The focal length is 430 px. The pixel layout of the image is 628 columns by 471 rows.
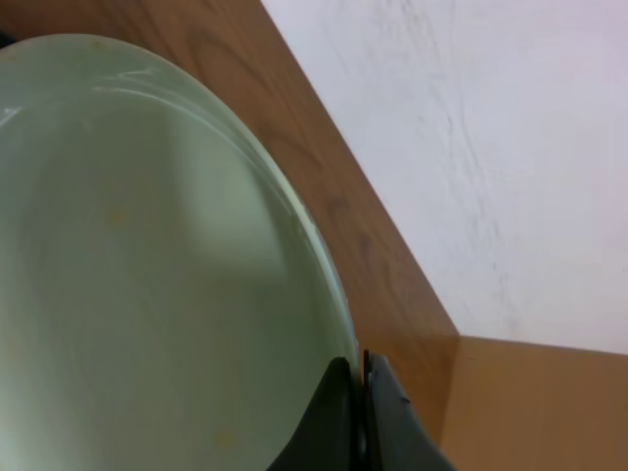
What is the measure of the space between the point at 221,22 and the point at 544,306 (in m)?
0.676

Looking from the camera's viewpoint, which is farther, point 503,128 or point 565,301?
point 565,301

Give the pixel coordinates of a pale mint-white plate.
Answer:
(104, 262)

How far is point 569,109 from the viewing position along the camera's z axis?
405 millimetres

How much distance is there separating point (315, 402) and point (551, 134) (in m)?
0.467

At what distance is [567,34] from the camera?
349 millimetres

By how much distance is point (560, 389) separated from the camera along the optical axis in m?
0.778

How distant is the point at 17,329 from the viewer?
0.132m

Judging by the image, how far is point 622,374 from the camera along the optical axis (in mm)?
738

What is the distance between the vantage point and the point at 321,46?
0.451m

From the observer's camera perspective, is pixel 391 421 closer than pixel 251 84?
Yes

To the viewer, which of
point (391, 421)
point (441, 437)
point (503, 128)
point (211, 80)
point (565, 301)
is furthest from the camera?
point (441, 437)

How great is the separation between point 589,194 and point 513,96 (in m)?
0.173

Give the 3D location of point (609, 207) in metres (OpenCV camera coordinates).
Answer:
(0.362, -0.034, 0.490)

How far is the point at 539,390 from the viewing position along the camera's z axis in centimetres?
79.7

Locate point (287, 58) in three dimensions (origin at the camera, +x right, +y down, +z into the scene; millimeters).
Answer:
(-28, -194, 467)

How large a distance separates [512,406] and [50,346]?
878 millimetres

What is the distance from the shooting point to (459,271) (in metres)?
0.723
